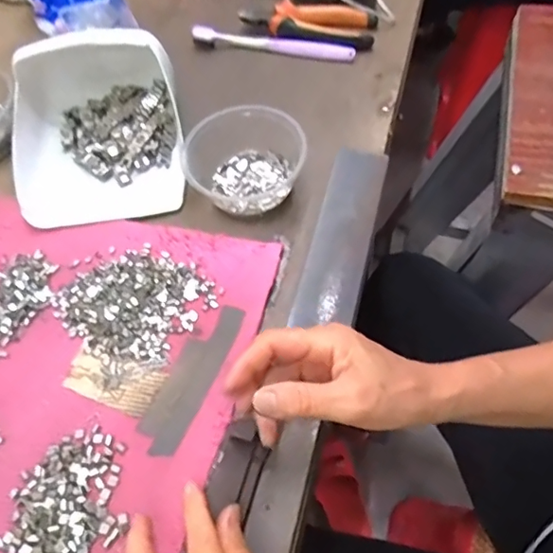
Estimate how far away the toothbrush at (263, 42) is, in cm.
58.9
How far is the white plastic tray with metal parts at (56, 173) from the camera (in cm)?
49.7
